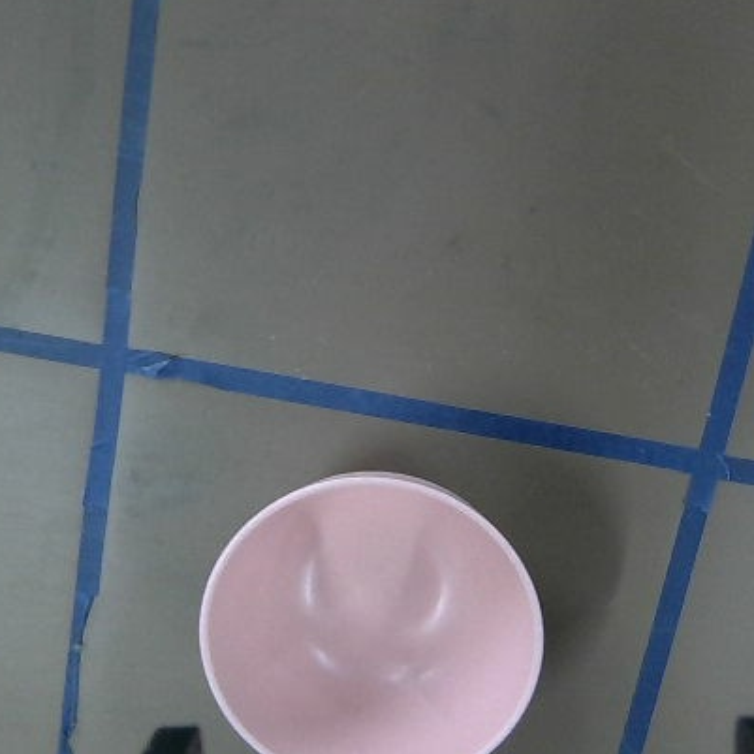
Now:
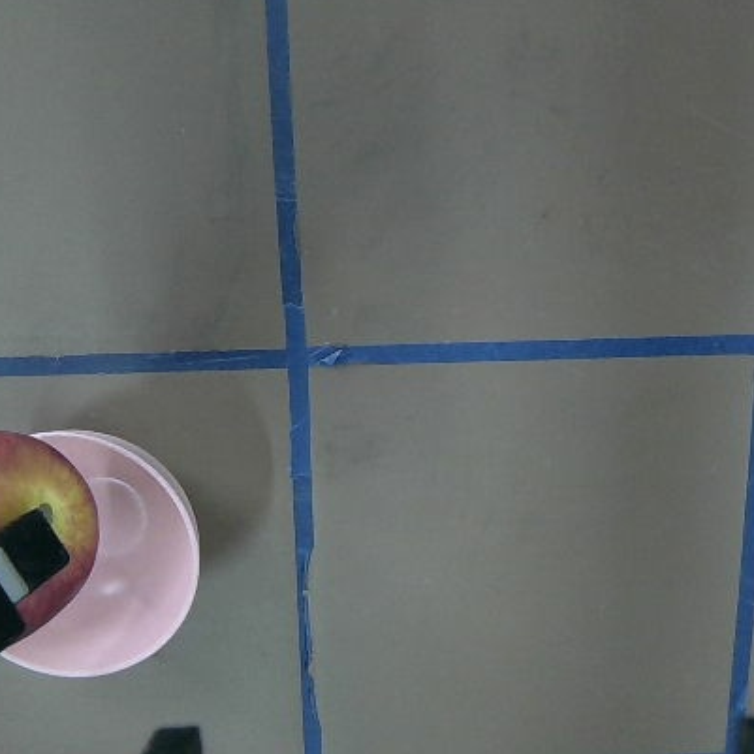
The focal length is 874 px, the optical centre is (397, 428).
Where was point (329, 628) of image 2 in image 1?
[102, 698]
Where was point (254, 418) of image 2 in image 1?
[49, 422]
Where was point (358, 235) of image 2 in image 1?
[213, 221]
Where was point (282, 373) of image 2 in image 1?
[93, 373]
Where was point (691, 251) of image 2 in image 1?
[632, 326]
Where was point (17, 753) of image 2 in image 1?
out of view
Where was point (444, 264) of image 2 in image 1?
[316, 279]
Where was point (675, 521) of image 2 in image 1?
[552, 659]
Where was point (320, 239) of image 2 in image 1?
[165, 216]
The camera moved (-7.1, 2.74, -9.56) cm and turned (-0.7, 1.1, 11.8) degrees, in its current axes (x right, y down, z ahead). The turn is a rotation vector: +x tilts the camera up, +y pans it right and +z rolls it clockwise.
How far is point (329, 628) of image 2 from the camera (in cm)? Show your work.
Same point in image 1: (102, 698)
Lens distortion: small
Corrected for the turn = (102, 698) rotated by (0.7, -1.1, -11.8) degrees = (145, 744)
Shift in x = 145 − 329 = -184 px
Pixels from centre = 145 − 397 = -252 px
Depth = (focal length × move right − pixels from centre × move ahead) / shift = (874 × (-7.1) − (-252) × (-9.56)) / (-184) = (-6205.4 − 2409.12) / (-184) = -8614.52 / (-184) = 46.8 cm
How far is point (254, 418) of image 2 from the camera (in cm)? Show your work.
Same point in image 1: (49, 422)
Lens distortion: small
Corrected for the turn = (49, 422) rotated by (0.7, -1.1, -11.8) degrees = (35, 485)
Shift in x = 35 − 254 = -219 px
Pixels from centre = 35 − 397 = -362 px
Depth = (focal length × move right − pixels from centre × move ahead) / shift = (874 × (-7.1) − (-362) × (-9.56)) / (-219) = (-6205.4 − 3460.72) / (-219) = -9666.12 / (-219) = 44.1 cm
